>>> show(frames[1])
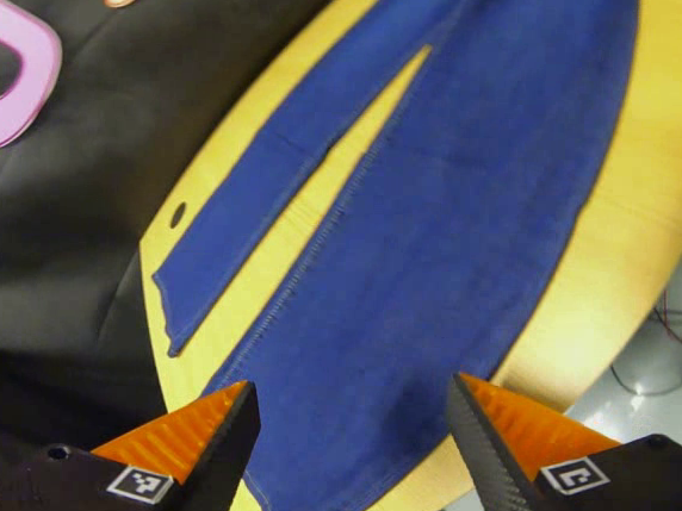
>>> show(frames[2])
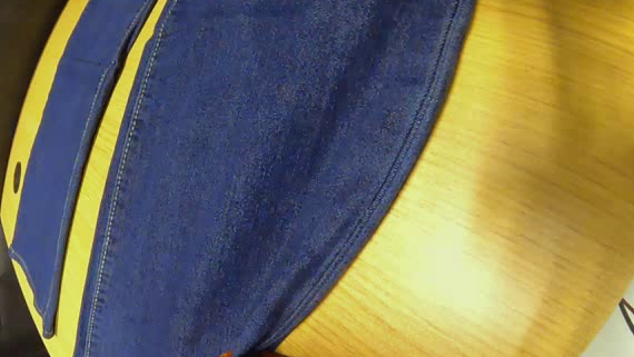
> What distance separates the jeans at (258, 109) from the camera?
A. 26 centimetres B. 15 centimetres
B.
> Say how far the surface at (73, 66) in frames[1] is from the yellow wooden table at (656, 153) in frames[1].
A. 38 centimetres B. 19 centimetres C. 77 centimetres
C.
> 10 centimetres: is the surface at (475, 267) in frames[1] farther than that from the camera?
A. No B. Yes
B.
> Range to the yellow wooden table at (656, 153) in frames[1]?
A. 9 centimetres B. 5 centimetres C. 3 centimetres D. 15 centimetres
D.
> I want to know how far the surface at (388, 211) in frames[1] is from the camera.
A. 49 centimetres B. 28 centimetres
B.
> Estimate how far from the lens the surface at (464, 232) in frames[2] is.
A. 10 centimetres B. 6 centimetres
A.
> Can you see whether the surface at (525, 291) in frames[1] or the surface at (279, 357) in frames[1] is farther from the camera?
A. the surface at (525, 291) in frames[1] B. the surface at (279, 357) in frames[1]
B.
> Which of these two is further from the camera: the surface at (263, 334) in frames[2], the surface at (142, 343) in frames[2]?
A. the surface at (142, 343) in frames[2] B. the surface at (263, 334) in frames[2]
A.
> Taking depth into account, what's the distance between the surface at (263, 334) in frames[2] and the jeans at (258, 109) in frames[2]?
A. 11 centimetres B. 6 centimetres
A.
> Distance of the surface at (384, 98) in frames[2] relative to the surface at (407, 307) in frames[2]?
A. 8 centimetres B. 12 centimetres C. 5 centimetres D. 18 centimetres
A.
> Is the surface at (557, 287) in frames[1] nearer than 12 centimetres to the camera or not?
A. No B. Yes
A.
